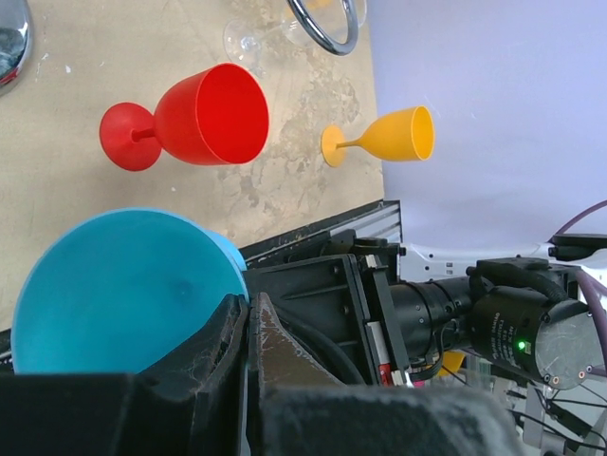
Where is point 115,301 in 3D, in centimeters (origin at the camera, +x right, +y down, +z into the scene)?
(-8.4, 3.3, 17.5)

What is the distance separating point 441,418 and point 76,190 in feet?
1.425

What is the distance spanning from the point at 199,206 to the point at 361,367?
0.315 m

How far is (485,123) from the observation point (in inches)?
30.73

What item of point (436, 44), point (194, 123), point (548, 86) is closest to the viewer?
point (194, 123)

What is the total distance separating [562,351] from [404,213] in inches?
26.16

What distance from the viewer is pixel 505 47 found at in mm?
735

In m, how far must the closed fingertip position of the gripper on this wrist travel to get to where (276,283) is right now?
0.148

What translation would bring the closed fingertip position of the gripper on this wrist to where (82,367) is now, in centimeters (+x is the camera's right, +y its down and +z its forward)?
(-7.1, 3.1, 1.2)

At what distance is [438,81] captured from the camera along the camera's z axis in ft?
2.661

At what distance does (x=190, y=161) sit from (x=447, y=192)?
2.068 ft

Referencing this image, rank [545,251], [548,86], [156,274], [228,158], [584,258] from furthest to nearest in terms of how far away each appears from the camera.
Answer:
1. [548,86]
2. [545,251]
3. [584,258]
4. [228,158]
5. [156,274]

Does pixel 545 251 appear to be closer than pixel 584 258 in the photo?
No

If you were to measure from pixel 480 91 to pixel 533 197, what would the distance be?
0.700ft

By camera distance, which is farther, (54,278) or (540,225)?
(540,225)

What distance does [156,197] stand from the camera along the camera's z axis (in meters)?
0.463

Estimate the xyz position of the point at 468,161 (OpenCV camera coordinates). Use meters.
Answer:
(0.315, -0.129, 0.812)

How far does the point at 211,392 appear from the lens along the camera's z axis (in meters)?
0.060

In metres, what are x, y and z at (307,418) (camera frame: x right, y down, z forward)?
(0.000, 0.014, 0.031)

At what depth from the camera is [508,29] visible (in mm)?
728

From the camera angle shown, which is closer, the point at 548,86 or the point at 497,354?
the point at 497,354

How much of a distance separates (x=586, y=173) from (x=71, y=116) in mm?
765

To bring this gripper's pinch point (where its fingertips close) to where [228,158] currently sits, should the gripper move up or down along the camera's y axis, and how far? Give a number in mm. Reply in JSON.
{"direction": "up", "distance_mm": 88}

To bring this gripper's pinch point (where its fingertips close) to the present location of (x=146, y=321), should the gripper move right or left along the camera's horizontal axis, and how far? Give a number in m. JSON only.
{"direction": "left", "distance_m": 0.053}

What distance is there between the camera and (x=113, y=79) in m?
0.419

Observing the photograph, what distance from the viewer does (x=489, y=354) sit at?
0.285 metres

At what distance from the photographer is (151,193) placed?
45.7cm
